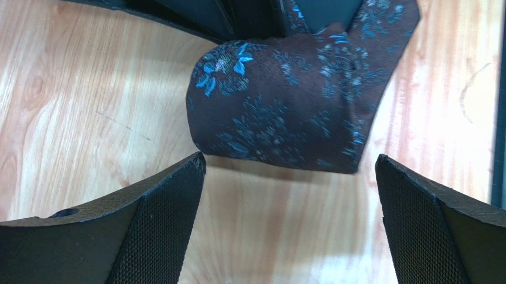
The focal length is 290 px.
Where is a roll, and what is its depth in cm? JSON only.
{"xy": [290, 102], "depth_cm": 10.9}
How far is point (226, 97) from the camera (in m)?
0.114
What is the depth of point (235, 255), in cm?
15.4
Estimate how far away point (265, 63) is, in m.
0.111
